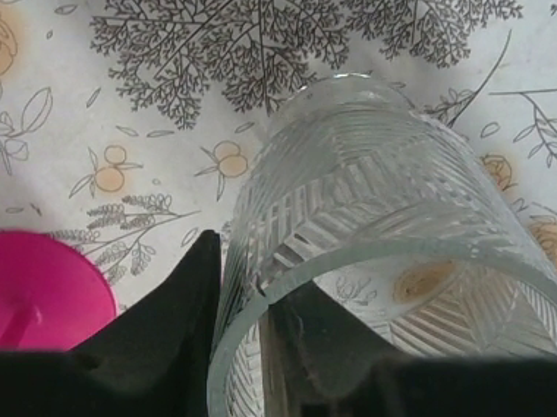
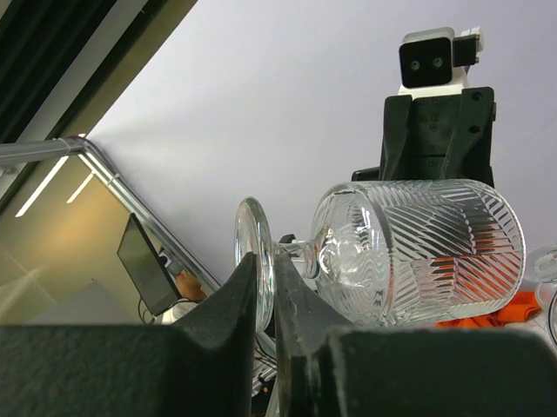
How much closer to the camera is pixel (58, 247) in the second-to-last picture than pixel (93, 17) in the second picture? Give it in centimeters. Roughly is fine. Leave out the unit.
197
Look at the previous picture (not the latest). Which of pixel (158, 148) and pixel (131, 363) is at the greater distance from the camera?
pixel (158, 148)
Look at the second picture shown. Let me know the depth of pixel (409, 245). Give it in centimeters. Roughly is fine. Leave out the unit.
15
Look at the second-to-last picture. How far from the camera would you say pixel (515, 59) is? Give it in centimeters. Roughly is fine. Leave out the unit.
21
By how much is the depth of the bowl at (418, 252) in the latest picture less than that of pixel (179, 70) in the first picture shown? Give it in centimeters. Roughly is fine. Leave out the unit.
7
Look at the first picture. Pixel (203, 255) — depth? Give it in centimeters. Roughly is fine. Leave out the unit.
13
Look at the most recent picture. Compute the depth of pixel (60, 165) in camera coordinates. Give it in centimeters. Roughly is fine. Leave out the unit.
278
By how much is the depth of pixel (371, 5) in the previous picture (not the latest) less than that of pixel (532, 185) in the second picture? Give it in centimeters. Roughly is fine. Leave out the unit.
54
